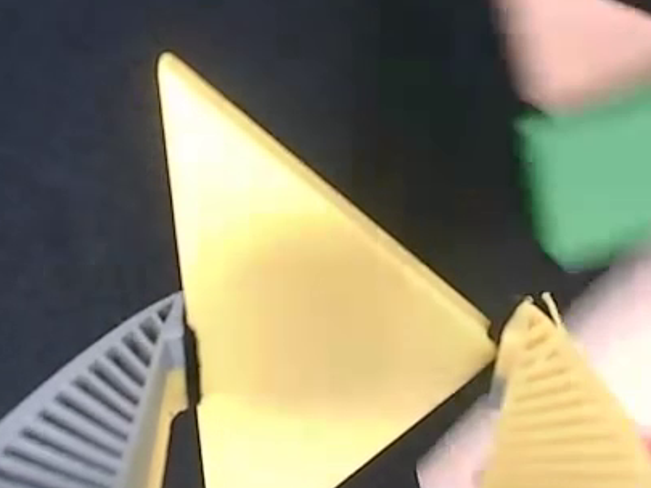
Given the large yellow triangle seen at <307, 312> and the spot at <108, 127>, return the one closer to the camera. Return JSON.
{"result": "large yellow triangle seen at <307, 312>"}
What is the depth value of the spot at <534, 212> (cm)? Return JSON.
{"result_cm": 17.9}
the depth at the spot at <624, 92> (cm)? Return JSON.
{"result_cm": 16.3}
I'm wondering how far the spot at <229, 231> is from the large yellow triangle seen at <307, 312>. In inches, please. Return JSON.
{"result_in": 0.8}
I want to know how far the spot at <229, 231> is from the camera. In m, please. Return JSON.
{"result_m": 0.117}
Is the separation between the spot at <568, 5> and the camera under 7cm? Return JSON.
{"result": false}
